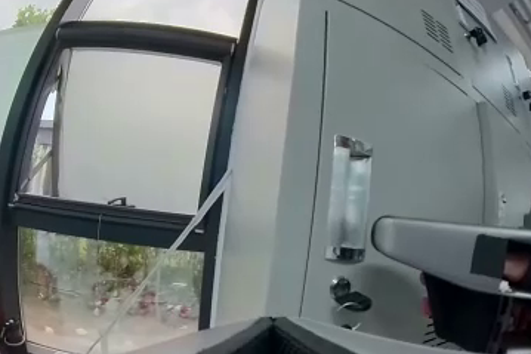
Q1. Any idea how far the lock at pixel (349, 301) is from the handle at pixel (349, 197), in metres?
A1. 0.085 metres

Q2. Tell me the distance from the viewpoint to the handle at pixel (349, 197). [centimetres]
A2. 18.3 centimetres

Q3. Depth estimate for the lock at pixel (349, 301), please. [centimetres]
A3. 16.4 centimetres

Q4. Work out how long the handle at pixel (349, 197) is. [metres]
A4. 0.104 metres

